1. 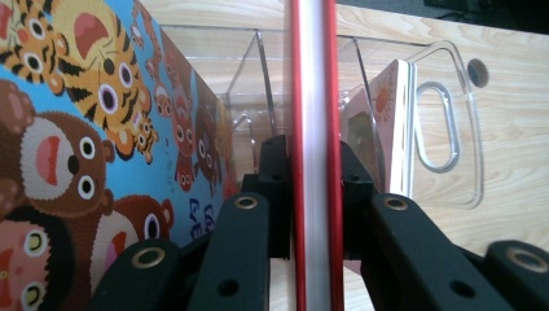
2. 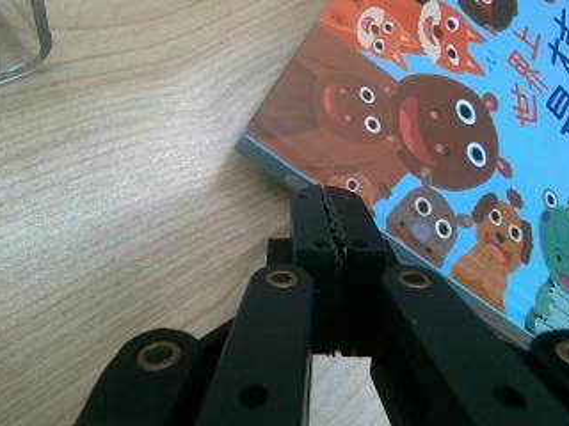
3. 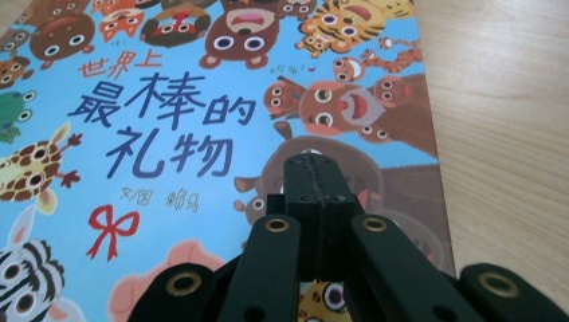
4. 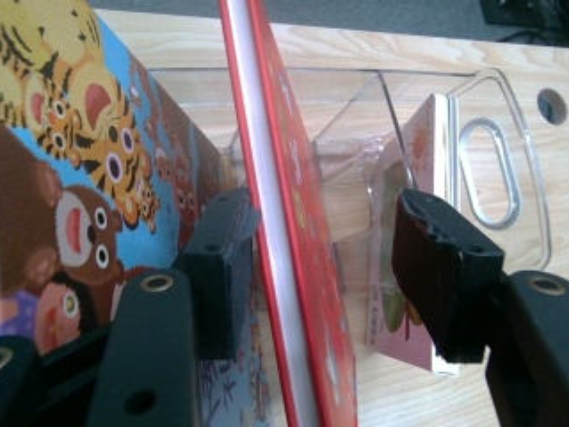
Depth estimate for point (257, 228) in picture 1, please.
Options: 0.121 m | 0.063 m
0.063 m
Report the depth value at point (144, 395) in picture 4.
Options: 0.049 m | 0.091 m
0.049 m
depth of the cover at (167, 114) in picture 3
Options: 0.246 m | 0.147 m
0.147 m
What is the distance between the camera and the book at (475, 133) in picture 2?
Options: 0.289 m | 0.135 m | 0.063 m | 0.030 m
0.135 m
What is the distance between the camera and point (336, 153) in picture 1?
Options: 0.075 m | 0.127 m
0.075 m
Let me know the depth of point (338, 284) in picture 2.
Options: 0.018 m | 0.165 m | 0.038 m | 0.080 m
0.080 m
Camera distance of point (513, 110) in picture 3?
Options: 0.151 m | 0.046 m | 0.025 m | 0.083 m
0.151 m
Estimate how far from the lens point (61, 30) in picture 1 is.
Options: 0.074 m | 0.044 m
0.074 m
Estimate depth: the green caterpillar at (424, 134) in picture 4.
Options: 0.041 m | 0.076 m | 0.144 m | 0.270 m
0.270 m
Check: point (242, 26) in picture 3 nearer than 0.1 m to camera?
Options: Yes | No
No
